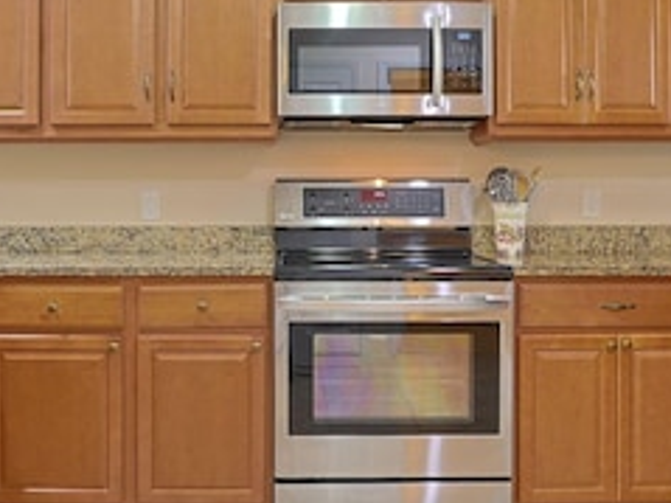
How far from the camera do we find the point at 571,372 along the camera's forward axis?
117 inches

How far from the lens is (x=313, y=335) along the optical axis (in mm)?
2869

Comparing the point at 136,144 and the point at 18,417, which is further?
the point at 136,144

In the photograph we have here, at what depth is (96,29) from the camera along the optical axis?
3092 mm

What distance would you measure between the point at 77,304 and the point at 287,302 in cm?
72

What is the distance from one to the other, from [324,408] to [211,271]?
1.98ft

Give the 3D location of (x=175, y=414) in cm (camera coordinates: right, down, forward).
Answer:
(-55, 56, 290)

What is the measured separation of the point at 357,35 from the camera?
121 inches

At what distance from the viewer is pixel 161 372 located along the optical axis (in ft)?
9.49

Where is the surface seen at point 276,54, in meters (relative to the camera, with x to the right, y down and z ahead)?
(-0.22, -0.72, 3.09)

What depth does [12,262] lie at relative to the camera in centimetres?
299

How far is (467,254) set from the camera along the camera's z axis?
3.40m

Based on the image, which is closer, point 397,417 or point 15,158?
point 397,417

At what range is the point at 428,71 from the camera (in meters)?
3.10

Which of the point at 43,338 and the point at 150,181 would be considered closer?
the point at 43,338

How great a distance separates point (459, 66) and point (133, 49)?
1198 mm

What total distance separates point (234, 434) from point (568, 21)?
6.33 feet

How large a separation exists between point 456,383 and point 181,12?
5.43 ft

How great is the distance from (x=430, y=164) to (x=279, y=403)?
47.7 inches

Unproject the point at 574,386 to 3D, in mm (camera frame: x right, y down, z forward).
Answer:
(818, 463, 2975)

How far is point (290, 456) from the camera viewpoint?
2.87 metres
